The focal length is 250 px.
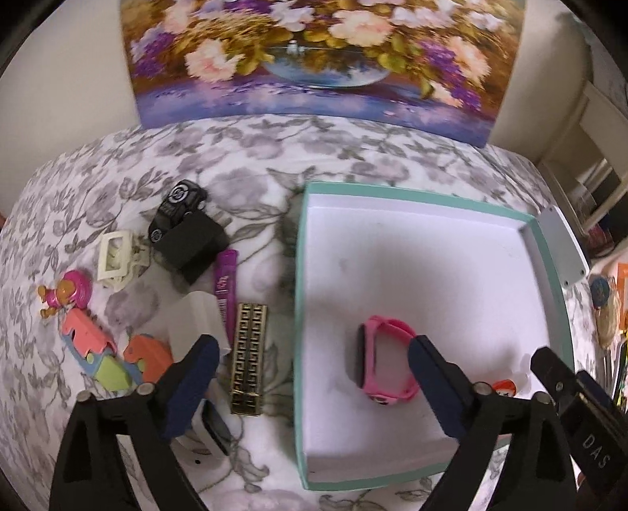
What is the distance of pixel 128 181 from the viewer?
252 mm

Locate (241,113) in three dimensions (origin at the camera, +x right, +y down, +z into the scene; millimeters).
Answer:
(-108, -218, 318)

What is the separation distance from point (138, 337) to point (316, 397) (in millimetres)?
141

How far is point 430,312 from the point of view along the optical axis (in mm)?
186

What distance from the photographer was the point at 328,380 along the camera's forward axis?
0.158 m

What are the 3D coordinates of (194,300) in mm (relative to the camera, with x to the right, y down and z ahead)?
(-80, 29, 149)

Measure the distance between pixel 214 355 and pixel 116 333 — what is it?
0.499ft

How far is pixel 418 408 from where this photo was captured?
0.148m

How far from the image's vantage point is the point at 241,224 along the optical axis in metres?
0.221

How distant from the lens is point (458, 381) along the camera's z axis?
0.067m

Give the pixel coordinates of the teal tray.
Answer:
(552,251)

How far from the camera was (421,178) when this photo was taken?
265 mm

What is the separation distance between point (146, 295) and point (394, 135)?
1.180 ft

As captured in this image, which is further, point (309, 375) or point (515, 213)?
point (515, 213)

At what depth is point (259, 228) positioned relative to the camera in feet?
0.722

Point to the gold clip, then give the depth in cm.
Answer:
(249, 357), 15.2 cm

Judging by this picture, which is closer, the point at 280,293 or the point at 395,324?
the point at 395,324

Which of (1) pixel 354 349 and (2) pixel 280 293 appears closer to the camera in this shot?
(1) pixel 354 349

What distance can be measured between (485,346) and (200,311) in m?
0.235
